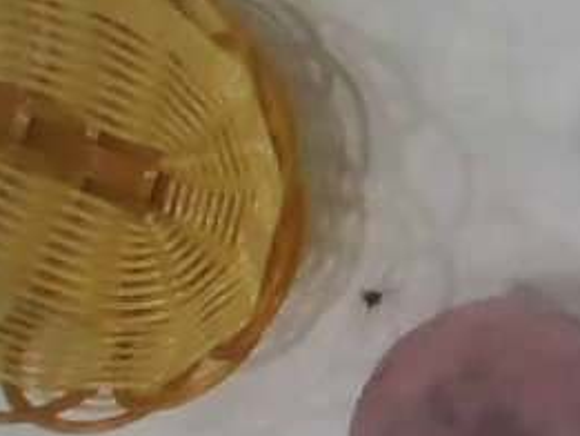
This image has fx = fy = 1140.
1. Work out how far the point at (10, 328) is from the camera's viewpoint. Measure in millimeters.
280 mm
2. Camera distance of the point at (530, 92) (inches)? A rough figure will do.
10 in
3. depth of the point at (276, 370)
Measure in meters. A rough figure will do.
0.28 m
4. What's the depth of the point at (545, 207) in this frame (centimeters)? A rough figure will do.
25 cm
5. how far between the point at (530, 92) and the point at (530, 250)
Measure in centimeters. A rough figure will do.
4 cm
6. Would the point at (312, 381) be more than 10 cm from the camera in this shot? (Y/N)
Y
